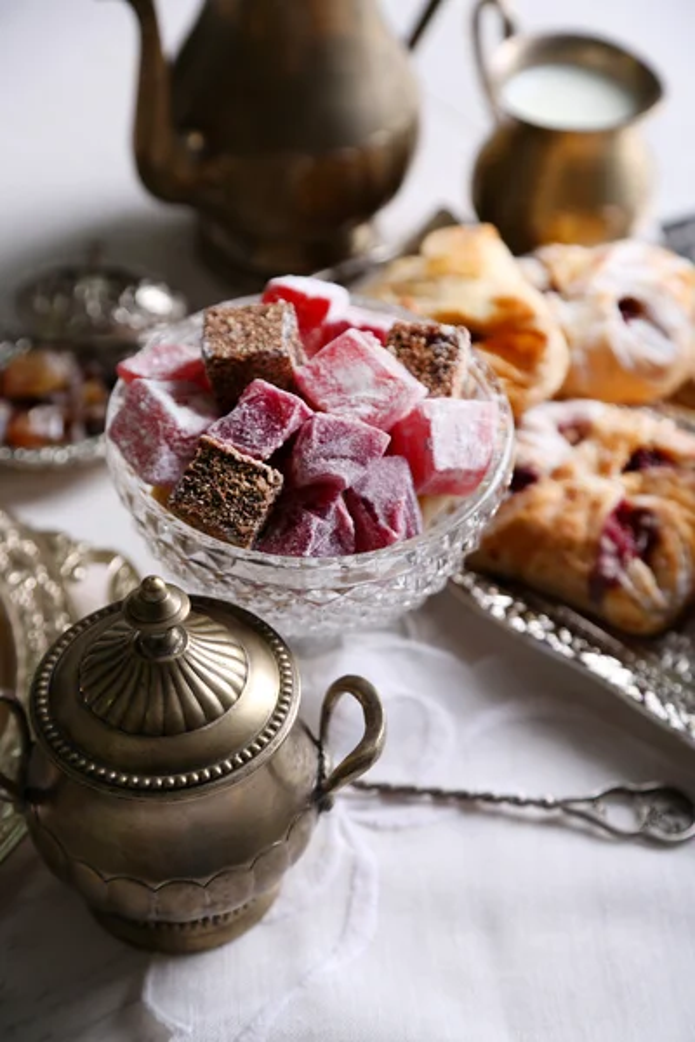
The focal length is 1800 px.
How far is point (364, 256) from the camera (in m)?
0.81
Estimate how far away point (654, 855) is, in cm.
60.6
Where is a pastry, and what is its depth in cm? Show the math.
Position in the image: (483, 308)
Endpoints: (421, 250), (563, 379)
Size in the image = √((563 − 421)² + (379 − 250)²) = 192 px
Physical size ≈ 7.3 cm
Depth = focal length × physical size / size in the image = 1800 × 7.3 / 192 = 68.4 cm
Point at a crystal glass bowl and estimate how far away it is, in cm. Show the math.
Position in the image: (318, 579)
Endpoints: (145, 537), (478, 537)
Size in the image = 478 − 145 = 333 px
Physical size ≈ 10.8 cm
Depth = focal length × physical size / size in the image = 1800 × 10.8 / 333 = 58.4 cm
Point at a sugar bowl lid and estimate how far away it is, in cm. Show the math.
Position in the image: (164, 692)
Endpoints: (32, 709), (296, 678)
Size in the image = √((296 − 32)² + (709 − 678)²) = 266 px
Physical size ≈ 7.6 cm
Depth = focal length × physical size / size in the image = 1800 × 7.6 / 266 = 51.4 cm
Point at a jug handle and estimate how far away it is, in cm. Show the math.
Position in the image: (365, 742)
Endpoints: (329, 808), (362, 678)
Size in the image = √((362 − 329)² + (808 − 678)²) = 134 px
Physical size ≈ 4.0 cm
Depth = focal length × physical size / size in the image = 1800 × 4.0 / 134 = 53.7 cm
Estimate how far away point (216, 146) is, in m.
0.73
